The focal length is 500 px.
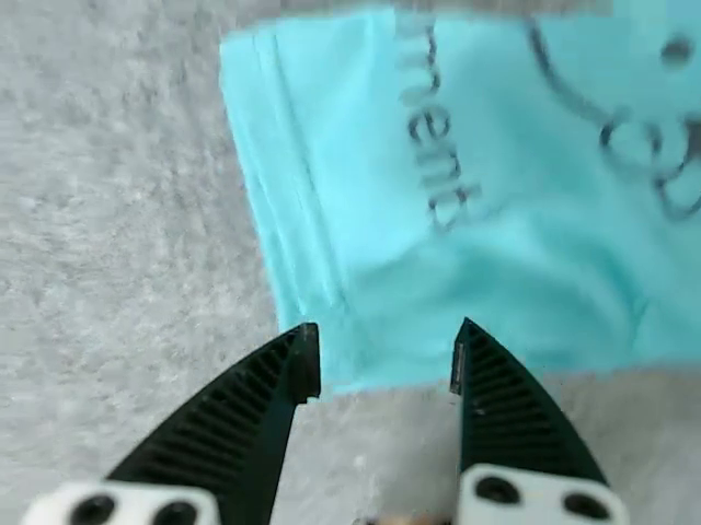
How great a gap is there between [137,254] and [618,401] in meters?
0.211

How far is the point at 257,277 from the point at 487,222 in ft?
0.299

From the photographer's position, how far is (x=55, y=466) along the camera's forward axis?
238 millimetres

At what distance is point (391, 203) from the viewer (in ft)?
0.605

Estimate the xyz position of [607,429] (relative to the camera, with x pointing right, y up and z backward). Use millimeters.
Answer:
(119, -76, -221)

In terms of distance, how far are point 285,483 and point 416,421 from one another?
70mm

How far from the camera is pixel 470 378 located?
0.105m

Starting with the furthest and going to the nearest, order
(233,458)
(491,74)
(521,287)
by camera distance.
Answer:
(521,287) > (491,74) > (233,458)

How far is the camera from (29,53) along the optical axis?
174 mm

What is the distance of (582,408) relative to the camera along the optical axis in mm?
217

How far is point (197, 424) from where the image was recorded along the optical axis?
0.092 metres

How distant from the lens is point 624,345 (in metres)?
0.203

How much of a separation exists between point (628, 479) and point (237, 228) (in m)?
0.211

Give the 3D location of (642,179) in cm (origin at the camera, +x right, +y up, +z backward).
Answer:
(11.0, 2.8, -18.1)

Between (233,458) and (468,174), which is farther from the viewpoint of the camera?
(468,174)

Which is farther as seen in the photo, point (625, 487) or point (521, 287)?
point (625, 487)

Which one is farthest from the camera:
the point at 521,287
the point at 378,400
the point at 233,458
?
the point at 378,400

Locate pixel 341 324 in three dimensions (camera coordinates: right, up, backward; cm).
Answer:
(0.1, -2.7, -20.2)

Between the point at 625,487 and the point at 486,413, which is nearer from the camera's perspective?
the point at 486,413

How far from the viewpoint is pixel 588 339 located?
0.201m

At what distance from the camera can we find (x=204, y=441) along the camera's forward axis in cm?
8.9

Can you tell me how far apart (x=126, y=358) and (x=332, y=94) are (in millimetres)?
140

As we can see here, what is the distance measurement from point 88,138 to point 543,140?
0.164 metres
